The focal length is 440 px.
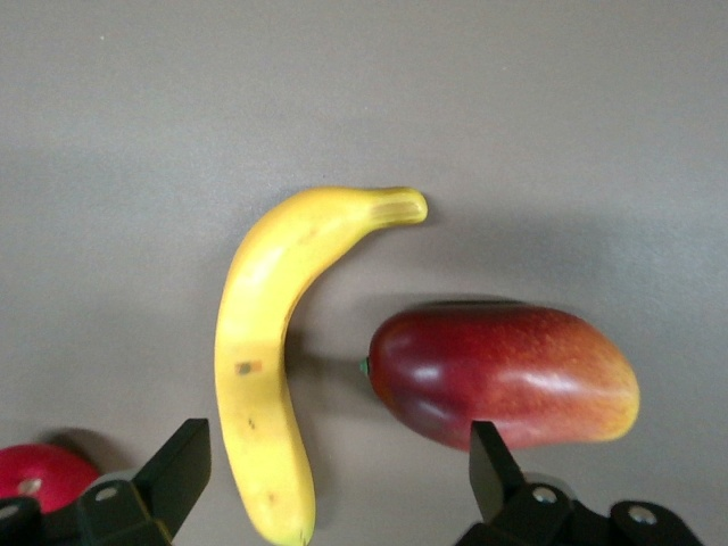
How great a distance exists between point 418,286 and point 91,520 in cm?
16.5

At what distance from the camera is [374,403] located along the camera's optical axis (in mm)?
238

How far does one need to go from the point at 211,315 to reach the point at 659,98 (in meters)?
0.249

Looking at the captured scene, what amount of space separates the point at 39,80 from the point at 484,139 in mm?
227

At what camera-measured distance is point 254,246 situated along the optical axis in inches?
7.72

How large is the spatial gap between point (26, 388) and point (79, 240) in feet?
0.296

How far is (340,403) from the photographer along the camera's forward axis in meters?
0.239

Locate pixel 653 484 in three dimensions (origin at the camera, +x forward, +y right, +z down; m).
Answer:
(0.236, 0.155, 0.112)

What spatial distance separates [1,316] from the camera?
239 millimetres

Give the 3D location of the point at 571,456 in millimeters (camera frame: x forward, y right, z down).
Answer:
(236, 110, 97)

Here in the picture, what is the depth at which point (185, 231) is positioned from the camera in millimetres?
230

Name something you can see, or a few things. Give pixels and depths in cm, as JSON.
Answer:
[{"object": "red round fruit", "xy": [34, 478], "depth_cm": 20.6}]

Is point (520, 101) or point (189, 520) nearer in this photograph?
point (520, 101)

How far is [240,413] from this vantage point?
20.2 centimetres

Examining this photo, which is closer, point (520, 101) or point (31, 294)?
point (520, 101)

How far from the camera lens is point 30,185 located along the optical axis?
230mm

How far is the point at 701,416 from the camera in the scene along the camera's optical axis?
0.755 feet
